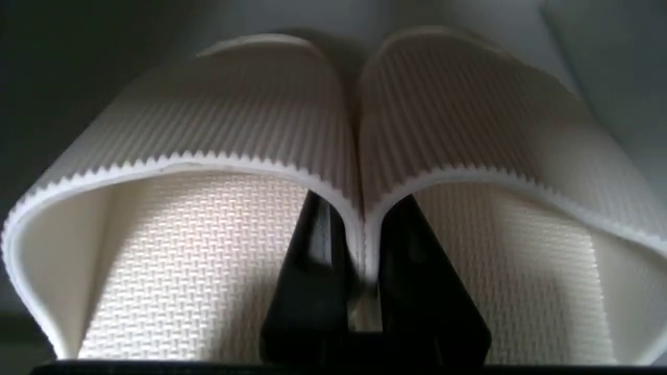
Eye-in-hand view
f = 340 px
Q1. Measure the surface at column 571, row 45 to the surface at column 427, row 17, straight line.
a: 2 in
b: 4 in
A1. b

Q2. Measure the surface at column 417, row 16 to the surface at column 545, row 23, straight line.
a: 3 in
b: 10 in
c: 17 in
d: 6 in
A2. a

Q3. Measure the surface at column 574, row 34 to the surface at column 478, row 23, straight line. Measure in inches. No need to be exact.
A3. 2 in

